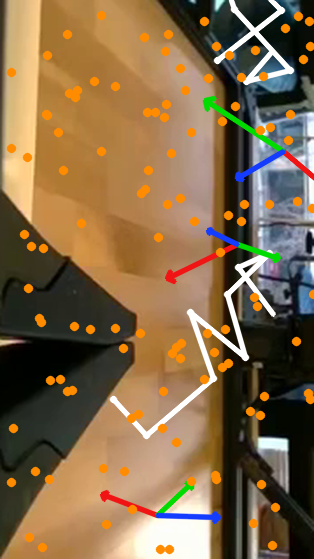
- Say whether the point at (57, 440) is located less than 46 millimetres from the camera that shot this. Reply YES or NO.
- NO.
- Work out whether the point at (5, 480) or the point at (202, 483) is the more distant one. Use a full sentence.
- Of the point at (5, 480) and the point at (202, 483), the one with the larger depth is the point at (202, 483).
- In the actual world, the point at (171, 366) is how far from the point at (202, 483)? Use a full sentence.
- The point at (171, 366) and the point at (202, 483) sit about 166 millimetres from each other.
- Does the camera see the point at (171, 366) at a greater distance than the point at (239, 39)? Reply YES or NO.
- NO.
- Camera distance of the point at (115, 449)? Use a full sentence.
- The distance between the lens and the point at (115, 449) is 484 millimetres.
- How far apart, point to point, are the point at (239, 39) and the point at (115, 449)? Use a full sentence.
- The distance from the point at (239, 39) to the point at (115, 449) is 2561 millimetres.
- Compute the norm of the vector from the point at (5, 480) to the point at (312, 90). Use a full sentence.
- The segment joining the point at (5, 480) and the point at (312, 90) has a length of 2263 millimetres.
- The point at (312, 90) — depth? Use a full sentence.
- The point at (312, 90) lies at roughly 2109 millimetres from the camera.
